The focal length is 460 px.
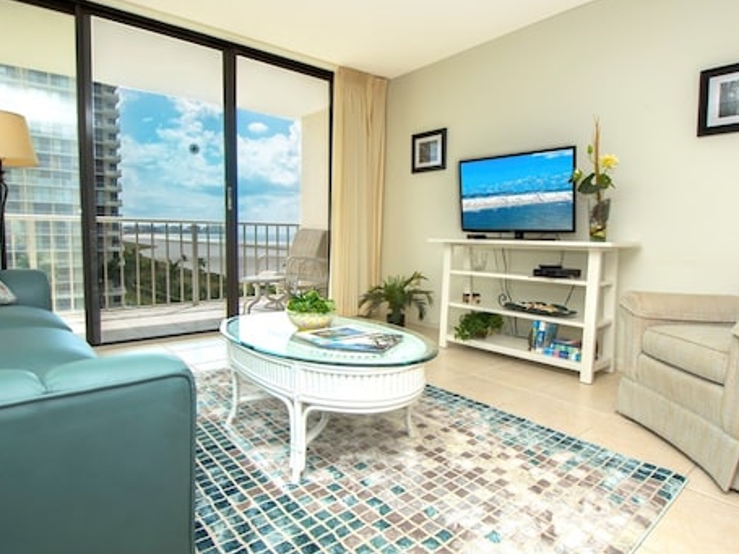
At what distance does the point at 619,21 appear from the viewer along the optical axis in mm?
2625

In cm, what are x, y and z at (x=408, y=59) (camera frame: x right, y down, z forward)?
(34, -186, 383)

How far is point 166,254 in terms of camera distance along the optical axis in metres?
4.42

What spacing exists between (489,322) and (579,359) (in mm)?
726

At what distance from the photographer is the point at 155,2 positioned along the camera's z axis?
3023 mm

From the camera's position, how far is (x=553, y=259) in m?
3.04

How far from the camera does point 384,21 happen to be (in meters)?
3.14

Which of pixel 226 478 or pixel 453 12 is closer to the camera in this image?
pixel 226 478

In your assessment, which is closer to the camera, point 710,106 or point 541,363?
point 710,106

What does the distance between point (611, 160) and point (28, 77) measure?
389 centimetres

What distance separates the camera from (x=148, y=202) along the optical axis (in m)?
3.74

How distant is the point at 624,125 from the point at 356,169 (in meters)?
2.31

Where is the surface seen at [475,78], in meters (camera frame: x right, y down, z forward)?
(0.84, -1.56, 3.51)

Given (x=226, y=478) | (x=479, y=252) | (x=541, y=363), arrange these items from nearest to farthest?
(x=226, y=478)
(x=541, y=363)
(x=479, y=252)

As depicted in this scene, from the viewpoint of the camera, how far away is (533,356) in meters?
2.76

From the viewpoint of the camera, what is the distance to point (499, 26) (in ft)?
10.3

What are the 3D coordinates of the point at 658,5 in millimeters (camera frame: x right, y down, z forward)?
(1649, -1545, 2460)

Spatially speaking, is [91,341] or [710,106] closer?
[710,106]

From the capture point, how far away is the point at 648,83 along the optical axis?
8.27 ft

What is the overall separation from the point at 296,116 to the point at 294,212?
0.94 metres

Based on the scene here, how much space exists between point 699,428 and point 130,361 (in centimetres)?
184

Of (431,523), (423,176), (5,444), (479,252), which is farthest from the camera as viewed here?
(423,176)

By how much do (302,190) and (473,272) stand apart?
217 centimetres
